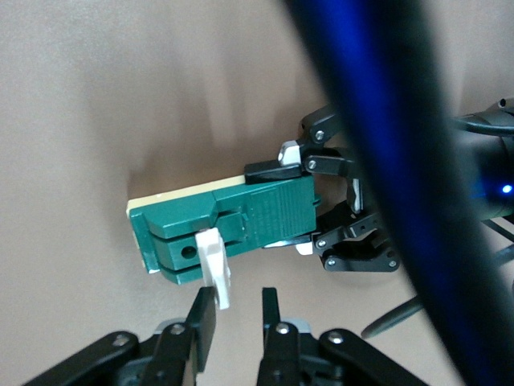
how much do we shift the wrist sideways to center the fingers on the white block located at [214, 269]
Left 1.2cm
